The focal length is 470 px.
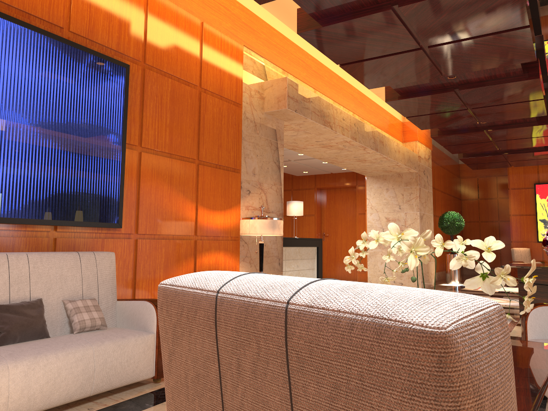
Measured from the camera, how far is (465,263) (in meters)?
1.97

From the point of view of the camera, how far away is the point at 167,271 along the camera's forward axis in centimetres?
455

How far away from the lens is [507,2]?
14.6ft

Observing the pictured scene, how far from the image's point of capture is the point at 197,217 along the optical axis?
196 inches

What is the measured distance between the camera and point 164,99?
465cm

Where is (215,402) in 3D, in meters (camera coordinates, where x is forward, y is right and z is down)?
(0.65, -0.08, 0.30)

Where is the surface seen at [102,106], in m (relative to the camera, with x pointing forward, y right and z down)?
(3.96, -1.43, -0.67)

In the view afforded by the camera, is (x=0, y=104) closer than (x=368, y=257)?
Yes

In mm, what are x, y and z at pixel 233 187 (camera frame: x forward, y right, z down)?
(5526, -477, 12)

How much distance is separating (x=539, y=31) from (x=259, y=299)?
791 centimetres

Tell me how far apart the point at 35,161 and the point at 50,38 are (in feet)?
3.13

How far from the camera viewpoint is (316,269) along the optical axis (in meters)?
10.7

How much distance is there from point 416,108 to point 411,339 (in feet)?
26.1

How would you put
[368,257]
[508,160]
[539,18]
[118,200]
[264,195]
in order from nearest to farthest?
1. [118,200]
2. [264,195]
3. [539,18]
4. [368,257]
5. [508,160]

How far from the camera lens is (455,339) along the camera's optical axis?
0.39m

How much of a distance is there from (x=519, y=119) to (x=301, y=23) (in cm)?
572

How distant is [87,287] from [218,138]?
241cm

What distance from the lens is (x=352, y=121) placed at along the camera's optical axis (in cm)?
793

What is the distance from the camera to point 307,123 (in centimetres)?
684

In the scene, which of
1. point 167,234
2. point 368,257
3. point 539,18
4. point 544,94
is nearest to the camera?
point 167,234

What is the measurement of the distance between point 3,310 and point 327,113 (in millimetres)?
5231

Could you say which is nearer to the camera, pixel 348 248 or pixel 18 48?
pixel 18 48

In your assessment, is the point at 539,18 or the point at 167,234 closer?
the point at 167,234
